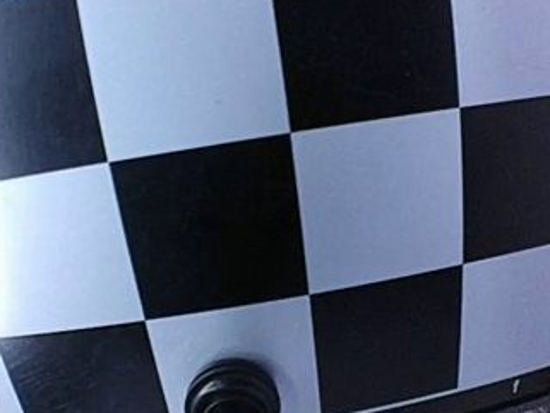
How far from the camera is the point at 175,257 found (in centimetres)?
10.5

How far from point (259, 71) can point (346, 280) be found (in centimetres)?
4.3

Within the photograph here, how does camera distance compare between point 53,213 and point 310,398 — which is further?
point 310,398

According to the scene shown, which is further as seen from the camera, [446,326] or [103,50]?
[446,326]

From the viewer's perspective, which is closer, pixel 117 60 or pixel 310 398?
pixel 117 60

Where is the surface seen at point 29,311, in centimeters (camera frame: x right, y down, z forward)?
(-4.7, 2.0, 10.5)

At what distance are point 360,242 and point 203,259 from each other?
0.029m

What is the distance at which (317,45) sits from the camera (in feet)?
0.313

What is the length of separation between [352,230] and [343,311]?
17 mm

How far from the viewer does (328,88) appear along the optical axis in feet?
0.322

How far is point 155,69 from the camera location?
9.3 cm

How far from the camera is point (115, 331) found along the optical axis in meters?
0.108

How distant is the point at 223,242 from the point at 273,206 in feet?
0.036

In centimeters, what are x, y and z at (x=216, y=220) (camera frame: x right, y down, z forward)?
(-1.0, 0.2, 10.3)

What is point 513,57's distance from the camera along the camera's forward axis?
0.100 metres

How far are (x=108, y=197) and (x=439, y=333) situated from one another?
0.072 meters

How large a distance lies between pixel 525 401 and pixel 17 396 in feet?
0.380

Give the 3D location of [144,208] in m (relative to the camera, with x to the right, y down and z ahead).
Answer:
(-0.023, 0.000, 0.101)

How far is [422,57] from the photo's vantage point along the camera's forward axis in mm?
98

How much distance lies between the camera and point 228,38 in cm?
9.3

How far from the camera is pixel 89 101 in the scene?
93 mm
